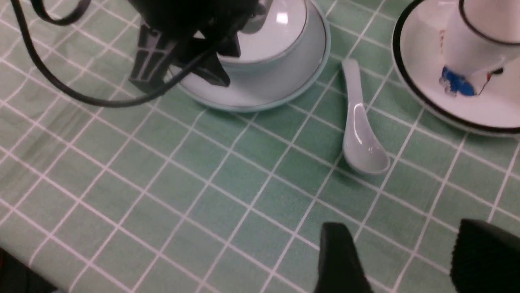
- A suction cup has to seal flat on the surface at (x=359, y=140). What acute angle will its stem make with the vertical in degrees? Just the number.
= 5
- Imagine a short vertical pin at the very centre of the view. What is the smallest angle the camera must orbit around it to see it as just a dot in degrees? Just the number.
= 23
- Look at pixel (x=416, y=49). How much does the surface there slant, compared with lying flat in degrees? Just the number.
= 17
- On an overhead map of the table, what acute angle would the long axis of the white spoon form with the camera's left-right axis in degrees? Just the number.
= 82
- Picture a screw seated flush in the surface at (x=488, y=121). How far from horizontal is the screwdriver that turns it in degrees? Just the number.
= 58
